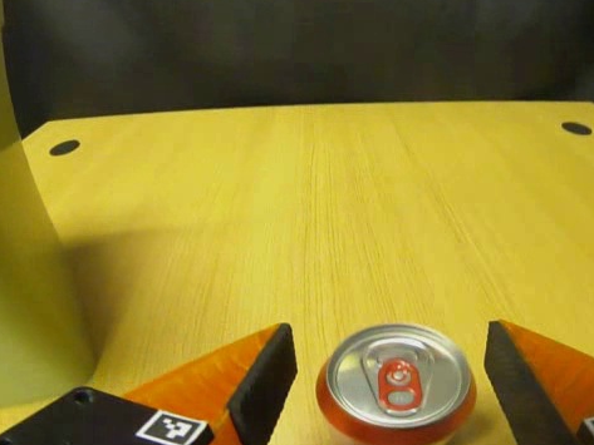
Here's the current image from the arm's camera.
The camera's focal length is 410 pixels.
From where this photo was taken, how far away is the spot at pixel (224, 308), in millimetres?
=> Approx. 284 millimetres
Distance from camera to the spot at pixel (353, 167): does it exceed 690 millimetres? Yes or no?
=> No
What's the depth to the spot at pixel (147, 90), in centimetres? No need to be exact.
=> Approx. 66 centimetres
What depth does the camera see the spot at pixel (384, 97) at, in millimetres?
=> Approx. 647 millimetres
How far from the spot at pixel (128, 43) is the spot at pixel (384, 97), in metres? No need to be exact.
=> Approx. 0.48 metres
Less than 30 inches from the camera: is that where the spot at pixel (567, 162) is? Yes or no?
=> Yes
